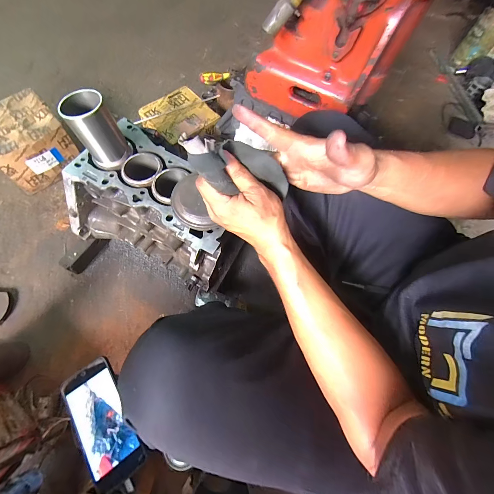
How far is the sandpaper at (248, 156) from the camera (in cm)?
27.9
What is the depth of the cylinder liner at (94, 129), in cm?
50.1
